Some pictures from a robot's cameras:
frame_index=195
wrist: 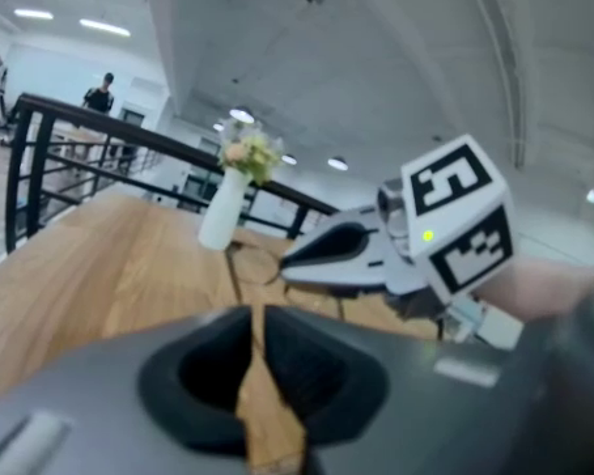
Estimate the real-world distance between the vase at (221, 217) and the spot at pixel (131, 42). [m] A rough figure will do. 5.3
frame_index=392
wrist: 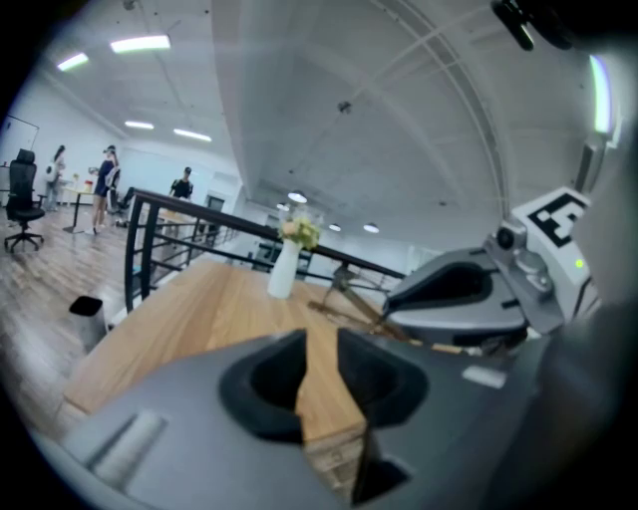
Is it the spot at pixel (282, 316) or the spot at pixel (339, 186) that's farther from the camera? spot at pixel (339, 186)
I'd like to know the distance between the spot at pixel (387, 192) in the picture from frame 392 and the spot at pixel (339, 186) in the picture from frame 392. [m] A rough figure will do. 1.6
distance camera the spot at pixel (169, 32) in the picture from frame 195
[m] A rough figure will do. 1.1
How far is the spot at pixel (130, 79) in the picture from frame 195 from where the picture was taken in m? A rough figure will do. 2.6
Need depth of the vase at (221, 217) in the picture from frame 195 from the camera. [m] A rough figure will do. 0.5
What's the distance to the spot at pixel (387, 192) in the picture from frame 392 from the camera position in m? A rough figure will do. 4.5
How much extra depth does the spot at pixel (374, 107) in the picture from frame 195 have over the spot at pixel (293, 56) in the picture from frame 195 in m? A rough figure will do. 1.1
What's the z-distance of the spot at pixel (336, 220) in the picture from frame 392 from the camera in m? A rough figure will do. 7.5
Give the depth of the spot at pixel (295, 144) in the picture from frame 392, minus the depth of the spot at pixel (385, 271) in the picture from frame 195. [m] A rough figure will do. 3.1
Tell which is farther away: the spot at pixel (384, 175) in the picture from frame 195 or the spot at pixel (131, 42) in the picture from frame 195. spot at pixel (384, 175) in the picture from frame 195
